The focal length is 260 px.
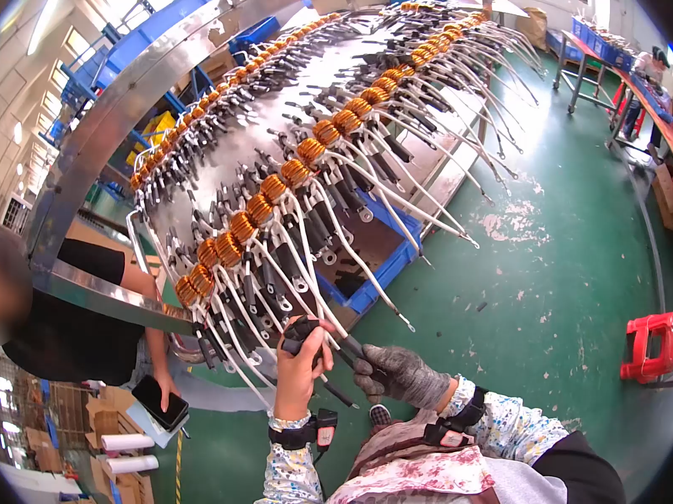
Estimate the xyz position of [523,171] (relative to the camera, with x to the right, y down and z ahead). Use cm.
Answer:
(129.5, -55.1, 137.8)

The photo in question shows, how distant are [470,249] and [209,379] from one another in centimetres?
158.8

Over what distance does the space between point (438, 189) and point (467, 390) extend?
1222 millimetres

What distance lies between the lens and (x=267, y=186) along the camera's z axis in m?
0.46

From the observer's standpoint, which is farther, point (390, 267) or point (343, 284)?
point (343, 284)

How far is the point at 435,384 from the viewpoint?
0.27 metres

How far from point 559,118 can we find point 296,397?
2.90m

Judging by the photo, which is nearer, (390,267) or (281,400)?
(281,400)

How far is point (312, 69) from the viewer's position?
821 mm

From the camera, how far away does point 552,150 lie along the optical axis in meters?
1.45

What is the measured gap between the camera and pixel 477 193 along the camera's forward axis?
1379mm

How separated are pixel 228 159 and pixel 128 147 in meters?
1.99

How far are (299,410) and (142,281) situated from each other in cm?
50.2

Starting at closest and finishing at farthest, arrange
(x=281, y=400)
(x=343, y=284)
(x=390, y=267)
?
1. (x=281, y=400)
2. (x=390, y=267)
3. (x=343, y=284)

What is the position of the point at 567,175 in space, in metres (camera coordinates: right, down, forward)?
(1.697, -0.556, 1.251)

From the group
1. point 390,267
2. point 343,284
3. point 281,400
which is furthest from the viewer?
point 343,284

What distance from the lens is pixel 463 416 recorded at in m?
0.25

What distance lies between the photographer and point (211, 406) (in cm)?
84.2

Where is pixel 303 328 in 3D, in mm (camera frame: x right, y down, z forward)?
(-41, 97, 316)

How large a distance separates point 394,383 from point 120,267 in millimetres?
568

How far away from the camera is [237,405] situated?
2.850 ft

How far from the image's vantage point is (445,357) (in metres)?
1.12
